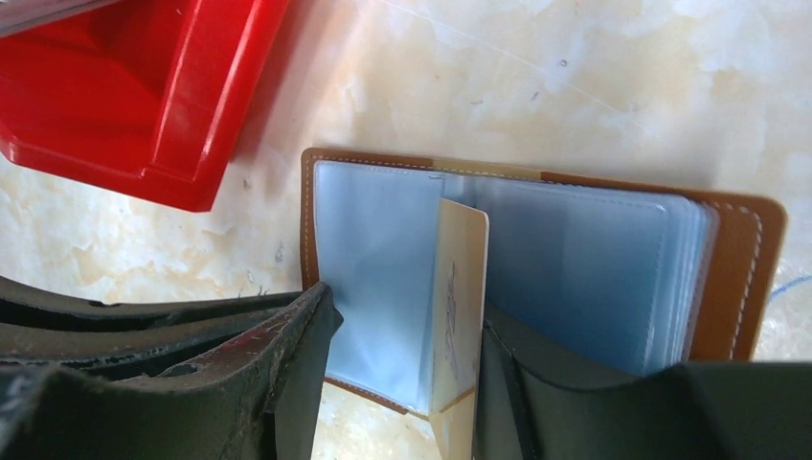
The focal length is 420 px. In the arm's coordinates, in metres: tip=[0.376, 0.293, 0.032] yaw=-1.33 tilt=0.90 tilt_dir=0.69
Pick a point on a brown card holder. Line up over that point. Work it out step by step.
Brown card holder: pixel (751, 215)
Where the gripper would land: (411, 283)
Offset right in the image ≈ 0.103 m
Offset up in the image ≈ 0.029 m
Image right, in the arm's axes = (cos(yaw), sin(yaw)) = (cos(-1.33), sin(-1.33)) = (0.238, -0.971)
Image up, in the arm's axes = (-sin(yaw), cos(yaw)) = (0.971, 0.238)
Move = offset right × image right + offset up × image up = 0.103 × (0.238, -0.971) + 0.029 × (0.971, 0.238) = (0.053, -0.093) m
New position = tip + move = (0.376, 0.293) + (0.053, -0.093) = (0.429, 0.200) m
Distance to move = √(0.053² + (-0.093)²) = 0.107 m
Lined up to begin with (within 0.02 m)? 0.107 ≥ 0.02, so no
